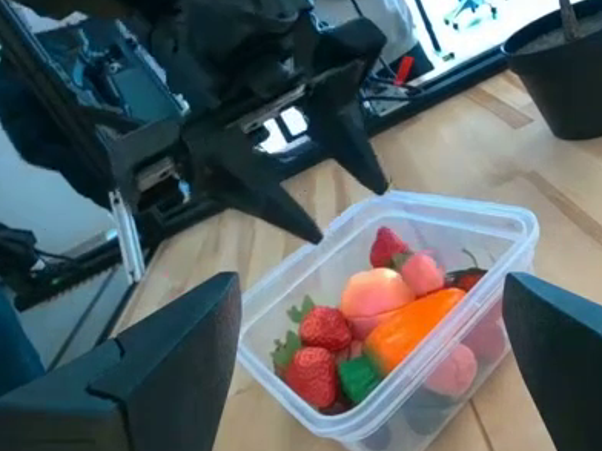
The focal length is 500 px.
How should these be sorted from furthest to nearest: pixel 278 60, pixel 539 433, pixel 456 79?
pixel 456 79 → pixel 278 60 → pixel 539 433

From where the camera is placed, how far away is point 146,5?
269mm

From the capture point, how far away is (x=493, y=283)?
252 millimetres

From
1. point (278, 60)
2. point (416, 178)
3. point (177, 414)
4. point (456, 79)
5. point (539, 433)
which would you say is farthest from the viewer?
point (456, 79)

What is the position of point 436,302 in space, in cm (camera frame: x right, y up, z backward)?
(7.8, -4.4, -28.0)

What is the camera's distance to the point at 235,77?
27.0 cm

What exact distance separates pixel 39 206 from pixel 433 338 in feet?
13.756

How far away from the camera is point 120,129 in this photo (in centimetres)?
77.5

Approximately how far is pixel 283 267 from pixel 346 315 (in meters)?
0.069

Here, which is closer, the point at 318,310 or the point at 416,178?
the point at 318,310

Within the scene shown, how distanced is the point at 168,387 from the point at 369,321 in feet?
0.811

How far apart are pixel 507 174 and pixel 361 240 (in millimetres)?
177

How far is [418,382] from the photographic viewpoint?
0.779 ft

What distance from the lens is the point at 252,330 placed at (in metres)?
0.356

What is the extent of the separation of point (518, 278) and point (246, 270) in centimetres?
48.7

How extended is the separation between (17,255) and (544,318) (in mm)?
937

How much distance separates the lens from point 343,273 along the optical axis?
38.9 cm

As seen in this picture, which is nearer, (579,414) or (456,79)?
(579,414)

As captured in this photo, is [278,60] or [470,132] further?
[470,132]

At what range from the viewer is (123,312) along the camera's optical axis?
65.1cm

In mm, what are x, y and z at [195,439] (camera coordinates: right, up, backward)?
(-17, -34, -82)

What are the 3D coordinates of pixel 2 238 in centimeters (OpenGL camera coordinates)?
(-48.8, -2.1, -85.7)

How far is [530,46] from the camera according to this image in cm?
47.2
